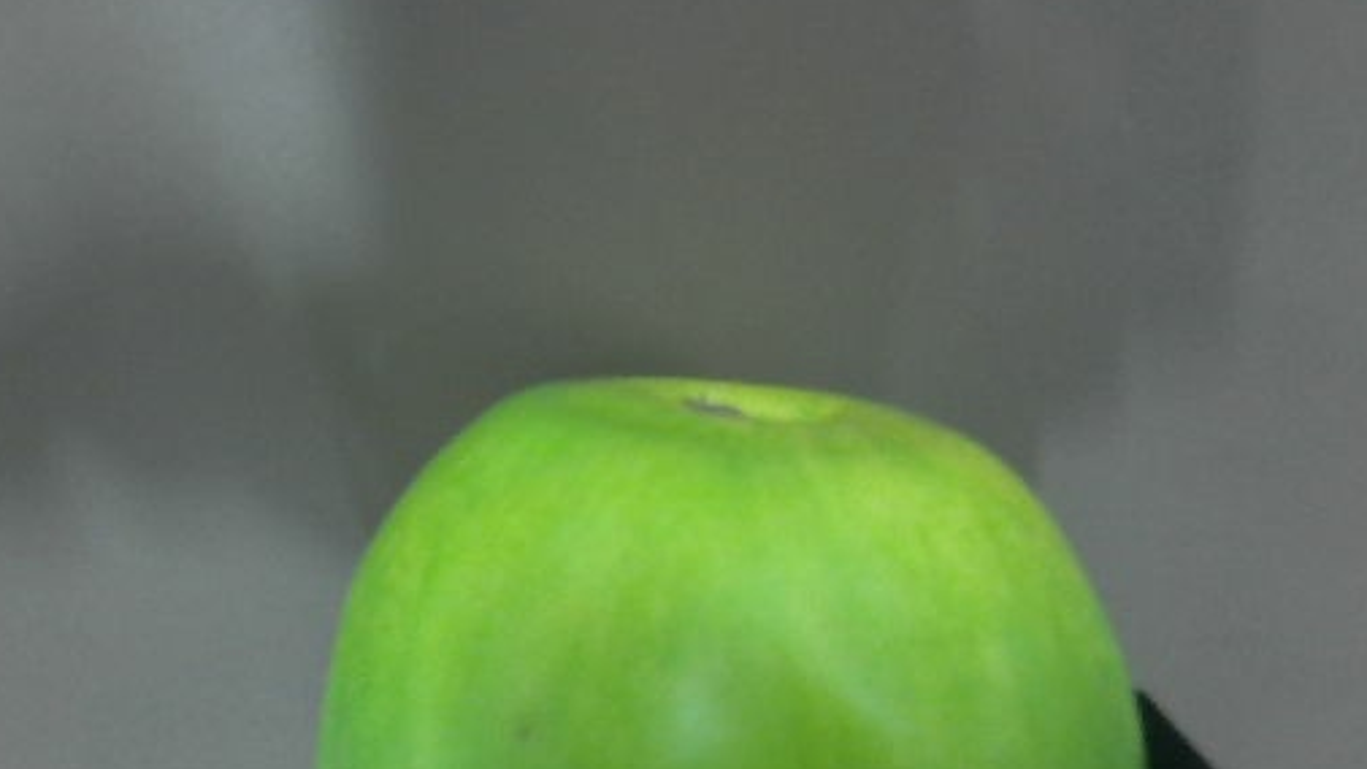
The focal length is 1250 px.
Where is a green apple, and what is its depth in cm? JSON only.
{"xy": [691, 645], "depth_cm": 12.4}
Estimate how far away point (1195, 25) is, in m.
0.15
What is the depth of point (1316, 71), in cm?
15.1
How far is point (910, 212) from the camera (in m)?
0.15
